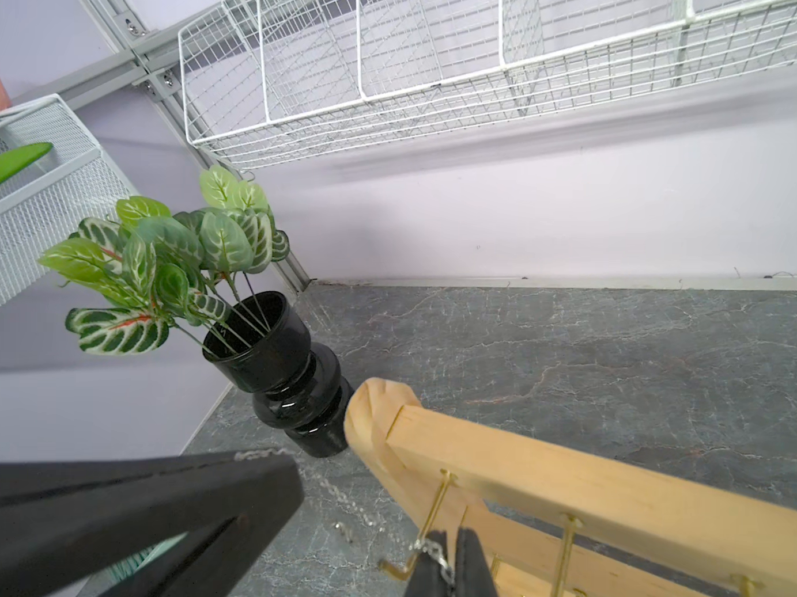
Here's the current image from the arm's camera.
sideways + vertical offset from gripper axis to the plant at [157, 260]
Roughly is fine. Reply in plain English.
The planar move that aligns the end effector with the plant at [157, 260] is 9 in to the left and 0 in up.
How far forward must the end effector still travel before its fingertips draw level with the plant at [157, 260]? Roughly is fine. Reply in plain English.
Along the tool axis, the plant at [157, 260] sits beyond the tool tip by 9 in.
